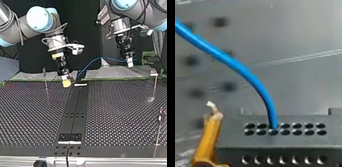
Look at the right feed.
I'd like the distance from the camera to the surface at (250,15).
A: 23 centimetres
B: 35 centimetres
B
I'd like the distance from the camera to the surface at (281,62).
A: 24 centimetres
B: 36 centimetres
B
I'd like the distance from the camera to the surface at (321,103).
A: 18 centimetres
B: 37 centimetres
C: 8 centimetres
B
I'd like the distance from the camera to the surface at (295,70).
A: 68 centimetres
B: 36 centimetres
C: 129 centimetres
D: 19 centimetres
B
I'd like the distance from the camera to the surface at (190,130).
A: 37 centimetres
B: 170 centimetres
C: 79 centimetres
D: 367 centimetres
A
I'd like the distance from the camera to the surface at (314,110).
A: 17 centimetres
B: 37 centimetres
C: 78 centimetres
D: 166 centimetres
B
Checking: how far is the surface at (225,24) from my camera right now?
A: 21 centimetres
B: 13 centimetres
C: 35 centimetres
C
